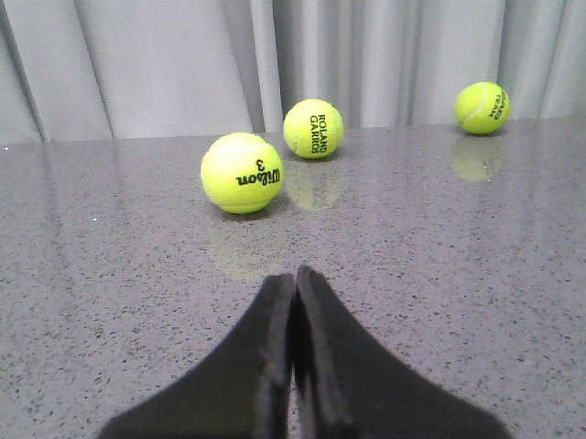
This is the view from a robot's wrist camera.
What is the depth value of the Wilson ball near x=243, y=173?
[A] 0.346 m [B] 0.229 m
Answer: A
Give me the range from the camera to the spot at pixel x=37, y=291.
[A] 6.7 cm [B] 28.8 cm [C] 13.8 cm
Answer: B
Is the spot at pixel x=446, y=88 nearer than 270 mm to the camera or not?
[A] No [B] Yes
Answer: A
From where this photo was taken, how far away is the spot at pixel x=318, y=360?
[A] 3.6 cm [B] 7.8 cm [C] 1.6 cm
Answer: B
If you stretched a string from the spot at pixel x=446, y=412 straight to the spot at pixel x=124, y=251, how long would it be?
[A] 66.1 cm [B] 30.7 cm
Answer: B
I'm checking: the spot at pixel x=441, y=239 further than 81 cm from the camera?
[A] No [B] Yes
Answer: A
